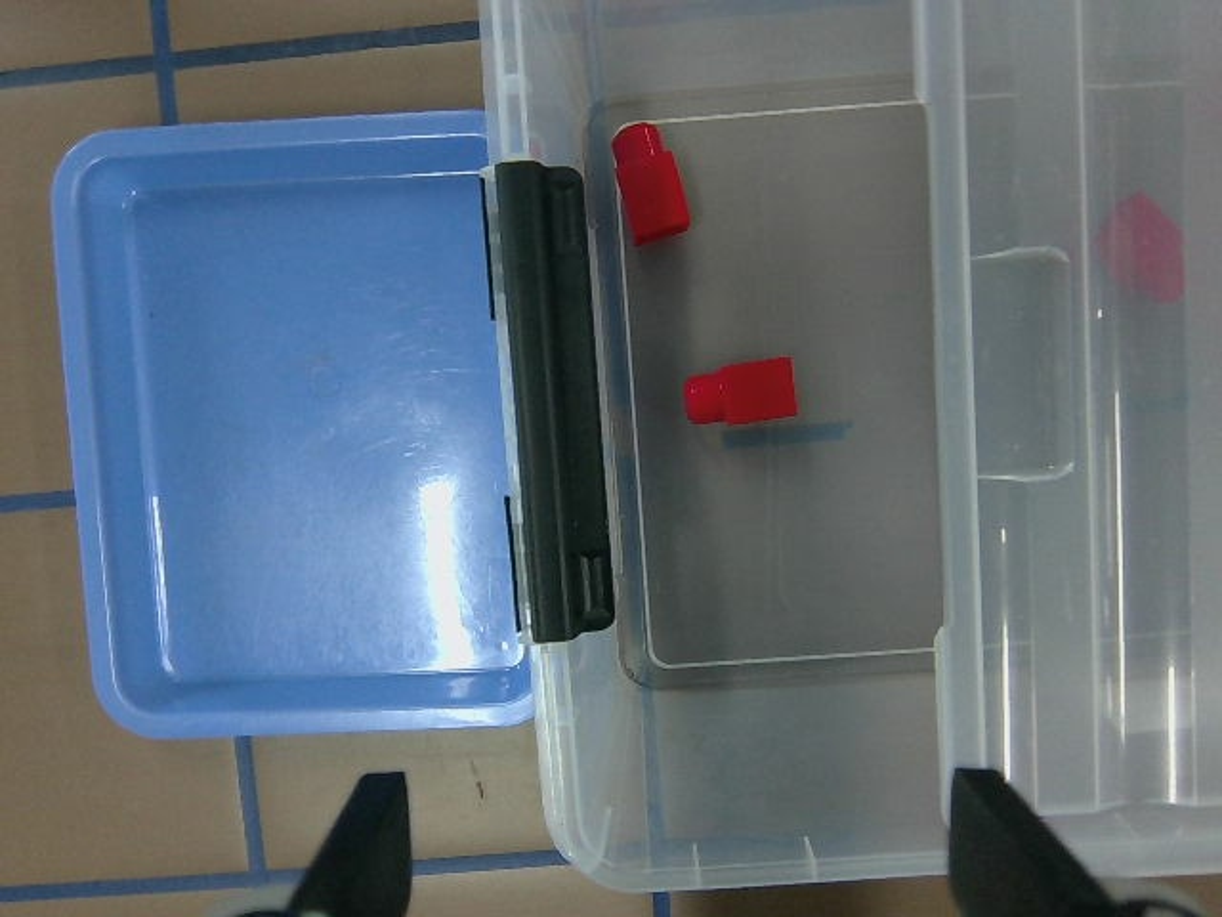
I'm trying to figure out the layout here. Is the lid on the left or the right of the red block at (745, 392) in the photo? left
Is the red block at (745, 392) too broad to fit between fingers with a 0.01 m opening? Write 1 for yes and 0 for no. 1
